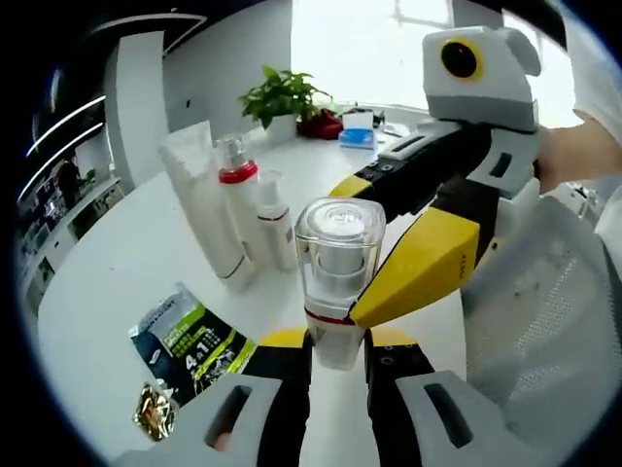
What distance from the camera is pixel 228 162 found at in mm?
176

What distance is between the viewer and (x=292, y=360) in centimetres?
7.4

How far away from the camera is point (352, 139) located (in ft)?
2.249

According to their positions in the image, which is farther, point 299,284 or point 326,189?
point 326,189

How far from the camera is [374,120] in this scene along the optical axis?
1132 mm

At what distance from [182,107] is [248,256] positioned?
329.5 cm

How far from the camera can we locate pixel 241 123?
6.945 feet

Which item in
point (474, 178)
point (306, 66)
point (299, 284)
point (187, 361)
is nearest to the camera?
point (474, 178)

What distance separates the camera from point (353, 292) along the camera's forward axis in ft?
0.240

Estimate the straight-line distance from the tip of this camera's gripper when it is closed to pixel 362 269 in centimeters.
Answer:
6.9

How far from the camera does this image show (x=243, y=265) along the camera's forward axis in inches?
8.76

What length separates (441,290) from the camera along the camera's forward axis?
6.1 centimetres

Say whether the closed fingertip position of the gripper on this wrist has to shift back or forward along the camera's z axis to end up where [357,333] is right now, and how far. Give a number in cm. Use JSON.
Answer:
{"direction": "back", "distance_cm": 4.0}

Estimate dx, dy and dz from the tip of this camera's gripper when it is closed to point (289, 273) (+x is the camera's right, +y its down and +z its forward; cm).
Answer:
(-4.9, -0.9, 12.4)

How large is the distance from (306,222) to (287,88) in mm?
910

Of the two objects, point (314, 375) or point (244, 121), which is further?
point (244, 121)

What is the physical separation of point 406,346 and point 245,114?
3.240ft

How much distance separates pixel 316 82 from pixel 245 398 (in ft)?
7.873

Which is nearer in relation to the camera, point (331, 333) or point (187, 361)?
point (331, 333)

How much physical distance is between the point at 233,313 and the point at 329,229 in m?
0.192

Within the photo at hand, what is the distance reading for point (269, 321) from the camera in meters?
0.196

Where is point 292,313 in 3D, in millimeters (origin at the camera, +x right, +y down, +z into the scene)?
(-41, 78, 205)

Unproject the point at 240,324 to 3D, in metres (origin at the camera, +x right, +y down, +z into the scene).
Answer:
(-0.096, 0.090, 0.191)

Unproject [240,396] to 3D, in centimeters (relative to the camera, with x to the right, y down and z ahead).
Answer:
(-3.1, 5.4, 5.1)

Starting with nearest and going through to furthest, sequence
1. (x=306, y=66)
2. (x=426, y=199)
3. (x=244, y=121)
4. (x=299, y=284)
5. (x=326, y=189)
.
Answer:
(x=426, y=199), (x=299, y=284), (x=326, y=189), (x=306, y=66), (x=244, y=121)

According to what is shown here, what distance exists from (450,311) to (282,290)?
19.6 centimetres

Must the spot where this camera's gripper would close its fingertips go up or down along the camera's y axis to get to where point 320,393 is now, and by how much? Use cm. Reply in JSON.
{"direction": "down", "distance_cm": 8.0}
